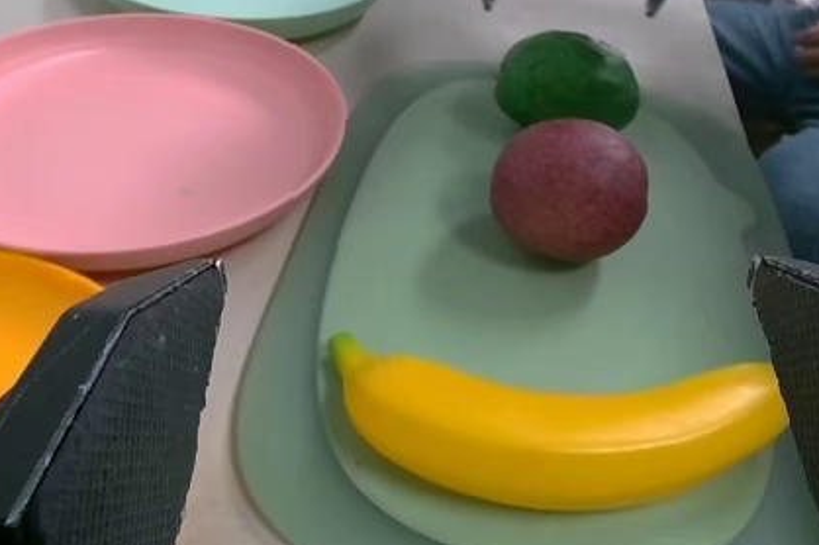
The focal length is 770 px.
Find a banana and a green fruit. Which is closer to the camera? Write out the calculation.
Banana: pixel (479, 438), depth: about 22.8 cm
Green fruit: pixel (561, 75), depth: about 38.3 cm
Comparison: 22.8 < 38.3
Closer: banana
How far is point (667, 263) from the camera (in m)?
0.331
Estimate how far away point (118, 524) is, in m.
0.067
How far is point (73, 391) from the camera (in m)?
0.064
